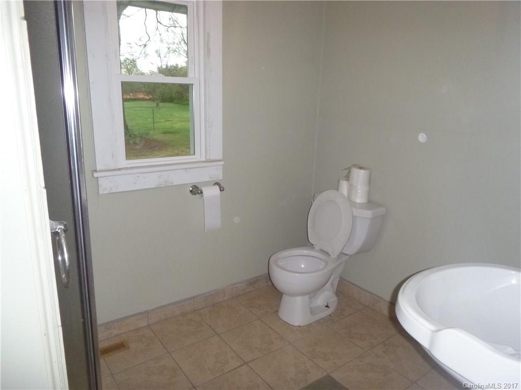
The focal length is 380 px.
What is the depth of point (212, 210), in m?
2.320
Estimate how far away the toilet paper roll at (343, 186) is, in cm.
256.3
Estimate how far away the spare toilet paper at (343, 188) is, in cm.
256.3
